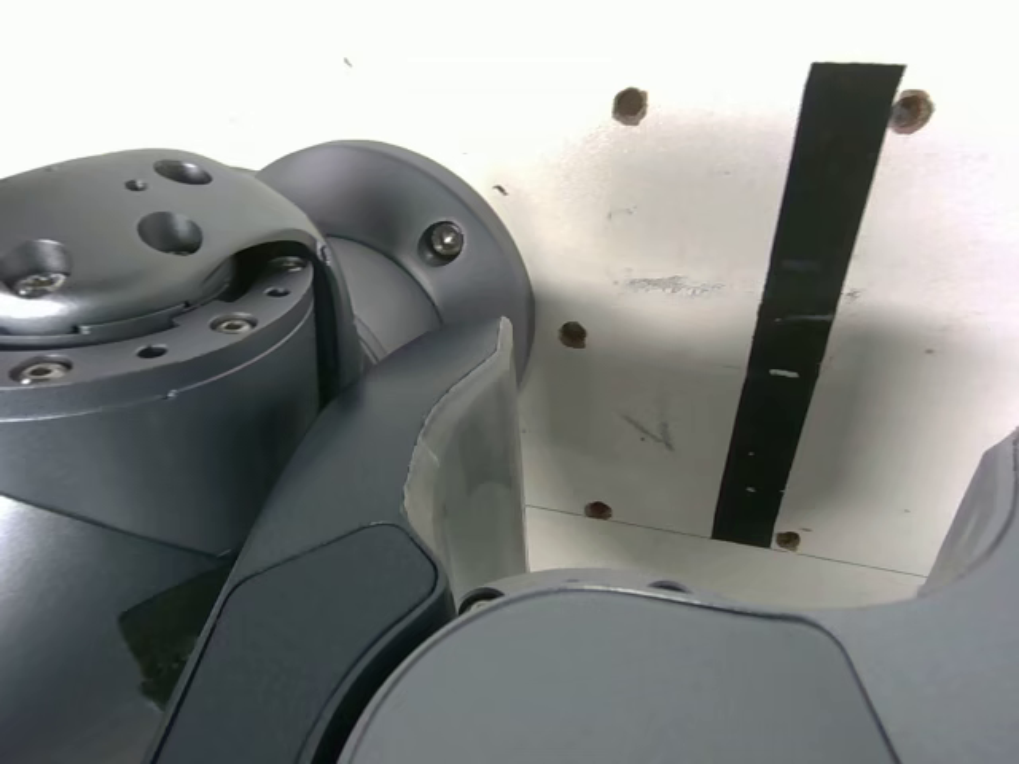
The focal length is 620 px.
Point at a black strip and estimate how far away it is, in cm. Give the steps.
Location: (811, 304)
Edges: (731, 541), (858, 64)
Size in the image = sqrt((858 - 731)^2 + (541 - 64)^2) = 494 px
True size ≈ 14.8 cm
Distance = focal length * true size / size in the image = 620 * 14.8 / 494 = 18.6 cm
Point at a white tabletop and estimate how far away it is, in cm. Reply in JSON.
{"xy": [685, 209], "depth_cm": 16.6}
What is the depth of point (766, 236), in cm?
16.4
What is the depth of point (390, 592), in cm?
6.7
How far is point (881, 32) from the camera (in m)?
0.137
